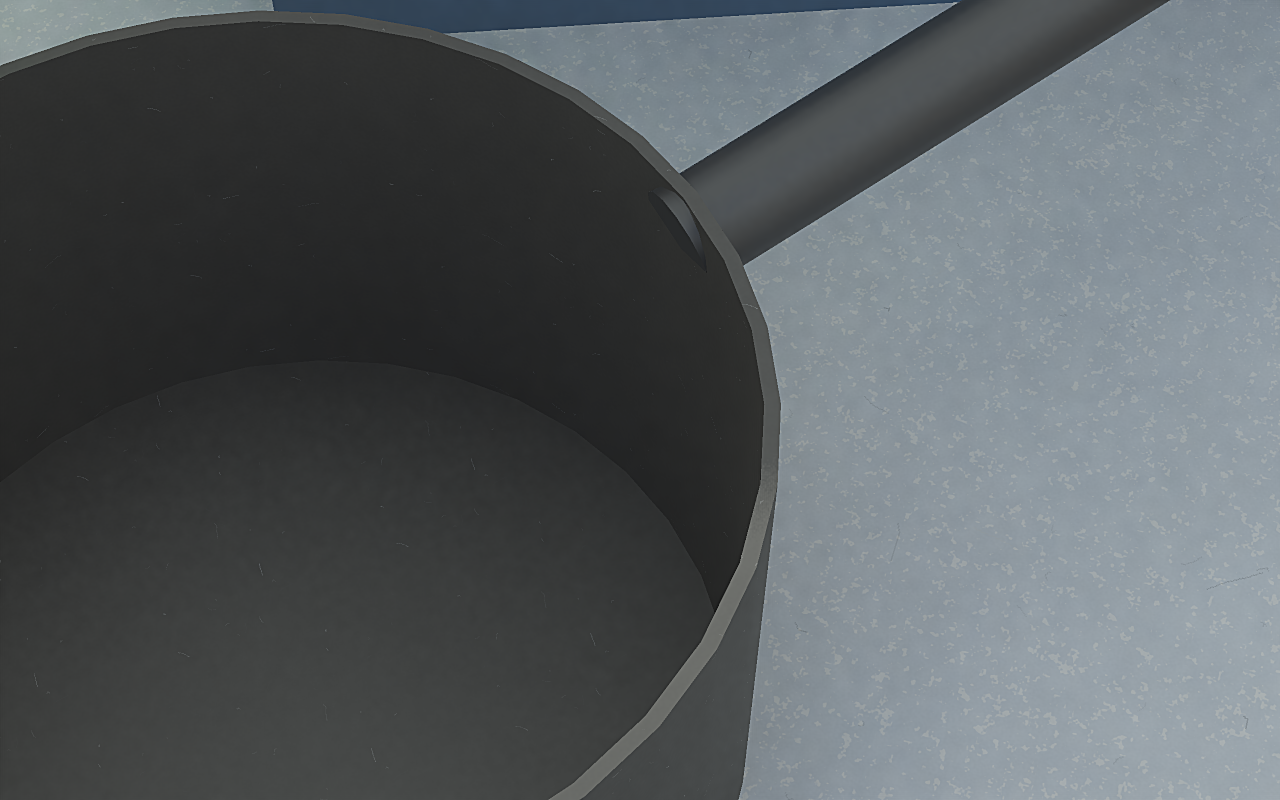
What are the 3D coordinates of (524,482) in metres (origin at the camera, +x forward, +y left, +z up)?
(0.569, 0.026, -0.019)

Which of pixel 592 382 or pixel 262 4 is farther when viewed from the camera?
pixel 262 4

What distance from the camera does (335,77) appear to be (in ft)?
1.68

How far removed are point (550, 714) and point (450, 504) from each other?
2.32 inches

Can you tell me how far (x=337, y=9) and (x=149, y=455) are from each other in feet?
0.46

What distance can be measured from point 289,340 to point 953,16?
0.18 m

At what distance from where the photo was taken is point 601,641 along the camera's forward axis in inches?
21.46

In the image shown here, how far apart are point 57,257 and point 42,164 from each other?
0.03 m

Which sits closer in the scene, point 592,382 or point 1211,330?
point 592,382

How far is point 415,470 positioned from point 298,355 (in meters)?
0.04

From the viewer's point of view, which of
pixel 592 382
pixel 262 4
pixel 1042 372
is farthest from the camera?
pixel 262 4

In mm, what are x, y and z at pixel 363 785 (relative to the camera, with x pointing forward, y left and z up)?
(525, 58, -81)

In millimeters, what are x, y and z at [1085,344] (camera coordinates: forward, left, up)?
(596, -107, 13)

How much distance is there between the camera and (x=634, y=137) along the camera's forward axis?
0.48m

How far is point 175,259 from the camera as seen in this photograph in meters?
0.55

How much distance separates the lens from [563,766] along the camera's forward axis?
0.53 meters

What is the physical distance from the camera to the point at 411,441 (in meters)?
0.58

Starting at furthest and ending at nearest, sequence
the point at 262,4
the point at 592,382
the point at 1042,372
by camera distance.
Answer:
the point at 262,4 > the point at 1042,372 > the point at 592,382

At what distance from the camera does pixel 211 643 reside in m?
0.55

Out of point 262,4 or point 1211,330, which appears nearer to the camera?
point 1211,330

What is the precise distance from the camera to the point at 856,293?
0.60 meters

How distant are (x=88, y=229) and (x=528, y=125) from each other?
103 millimetres

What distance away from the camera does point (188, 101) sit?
51.7 cm
